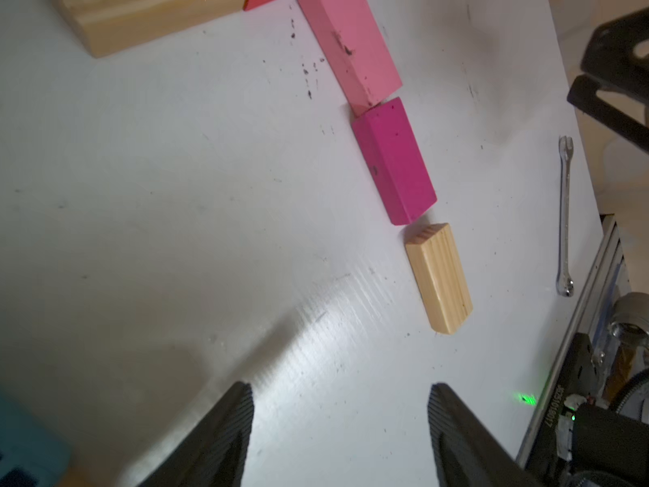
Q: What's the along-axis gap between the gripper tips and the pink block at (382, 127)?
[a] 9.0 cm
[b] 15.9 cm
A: [a] 9.0 cm
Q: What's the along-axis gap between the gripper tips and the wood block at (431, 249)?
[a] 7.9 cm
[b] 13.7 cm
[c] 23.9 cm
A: [a] 7.9 cm
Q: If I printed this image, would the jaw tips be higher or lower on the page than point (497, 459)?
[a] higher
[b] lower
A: [a] higher
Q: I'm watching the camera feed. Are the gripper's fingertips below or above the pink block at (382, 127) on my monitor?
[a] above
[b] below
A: [b] below
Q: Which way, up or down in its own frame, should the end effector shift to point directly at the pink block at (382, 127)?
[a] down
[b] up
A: [b] up
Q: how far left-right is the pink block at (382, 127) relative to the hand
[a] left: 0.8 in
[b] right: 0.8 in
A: [b] right: 0.8 in
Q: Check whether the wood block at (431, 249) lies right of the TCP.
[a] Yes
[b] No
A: [a] Yes
